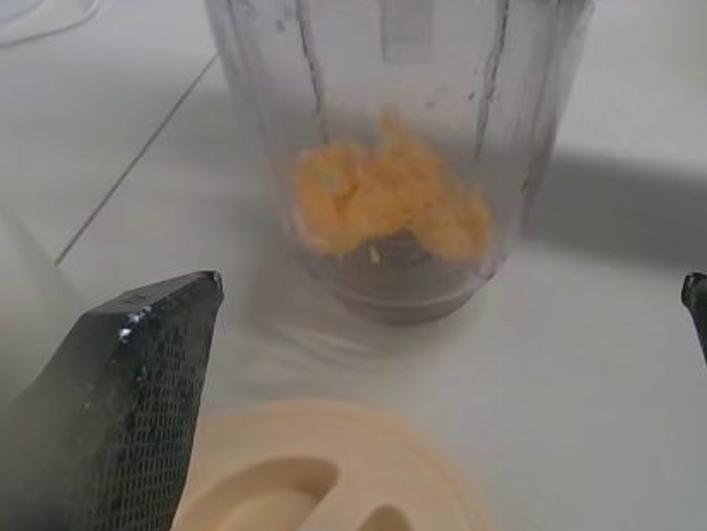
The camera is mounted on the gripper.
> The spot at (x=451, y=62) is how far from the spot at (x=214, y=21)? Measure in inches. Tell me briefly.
Straight-line distance, the spot at (x=214, y=21) to the spot at (x=451, y=62): 2.7in.
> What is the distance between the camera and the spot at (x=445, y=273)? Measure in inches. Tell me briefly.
Measured from the camera, the spot at (x=445, y=273) is 9.8in away.
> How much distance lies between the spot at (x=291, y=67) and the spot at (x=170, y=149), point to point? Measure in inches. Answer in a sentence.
The distance separating the spot at (x=291, y=67) and the spot at (x=170, y=149) is roughly 8.1in.
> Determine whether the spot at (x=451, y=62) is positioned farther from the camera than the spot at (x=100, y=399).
yes
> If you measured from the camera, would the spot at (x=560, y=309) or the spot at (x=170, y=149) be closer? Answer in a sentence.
Comparing the spot at (x=560, y=309) with the spot at (x=170, y=149), the nearer to the camera is the spot at (x=560, y=309).
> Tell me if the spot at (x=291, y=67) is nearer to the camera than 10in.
yes
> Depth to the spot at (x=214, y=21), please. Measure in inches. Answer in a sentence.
The camera's distance to the spot at (x=214, y=21) comes out to 7.4in.
